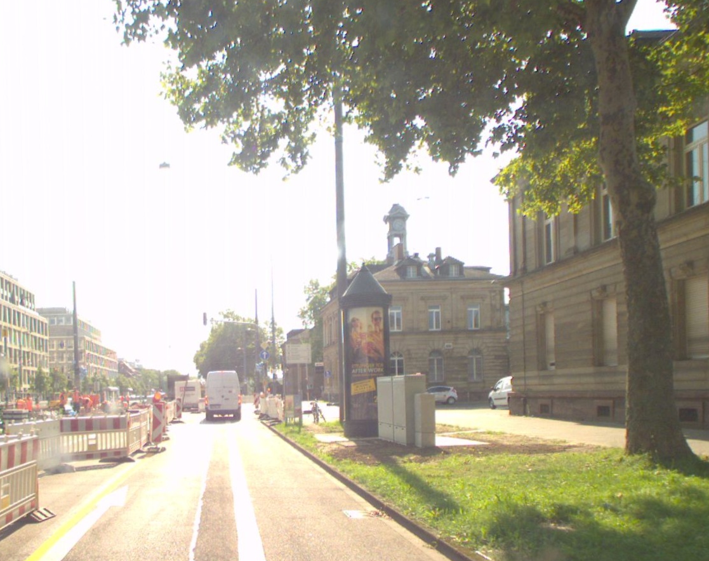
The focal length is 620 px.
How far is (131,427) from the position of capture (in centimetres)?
1327

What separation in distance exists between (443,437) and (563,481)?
7.47 metres

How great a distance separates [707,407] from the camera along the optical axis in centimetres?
1721

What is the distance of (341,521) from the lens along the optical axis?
7.03 metres

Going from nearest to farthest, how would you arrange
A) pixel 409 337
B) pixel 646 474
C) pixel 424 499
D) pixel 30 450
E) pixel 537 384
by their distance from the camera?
pixel 30 450 → pixel 424 499 → pixel 646 474 → pixel 537 384 → pixel 409 337

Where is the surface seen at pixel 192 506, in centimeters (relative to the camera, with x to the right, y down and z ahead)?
(-216, 295, 769)

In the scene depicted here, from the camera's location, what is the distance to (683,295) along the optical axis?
18701mm

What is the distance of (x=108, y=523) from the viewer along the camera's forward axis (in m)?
6.41

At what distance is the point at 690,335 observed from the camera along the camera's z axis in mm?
18517

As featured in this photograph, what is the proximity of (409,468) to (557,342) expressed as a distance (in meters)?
15.0

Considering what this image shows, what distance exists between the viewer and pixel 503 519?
6349 millimetres

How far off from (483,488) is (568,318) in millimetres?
16178

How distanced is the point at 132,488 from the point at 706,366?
14.7m

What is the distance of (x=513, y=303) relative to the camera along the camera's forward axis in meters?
27.3

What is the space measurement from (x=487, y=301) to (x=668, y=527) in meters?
51.5

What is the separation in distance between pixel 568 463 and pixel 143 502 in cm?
652

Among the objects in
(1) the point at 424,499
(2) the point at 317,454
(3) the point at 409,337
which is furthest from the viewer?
(3) the point at 409,337

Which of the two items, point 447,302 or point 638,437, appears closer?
point 638,437

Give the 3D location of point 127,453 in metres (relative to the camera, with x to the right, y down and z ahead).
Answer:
(-5.12, 3.78, 12.87)

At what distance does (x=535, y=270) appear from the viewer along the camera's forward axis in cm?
2533

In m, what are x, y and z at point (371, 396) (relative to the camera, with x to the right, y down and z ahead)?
(0.39, 3.50, 19.12)

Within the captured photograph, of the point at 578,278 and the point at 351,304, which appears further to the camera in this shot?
the point at 578,278

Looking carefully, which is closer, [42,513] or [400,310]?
[42,513]
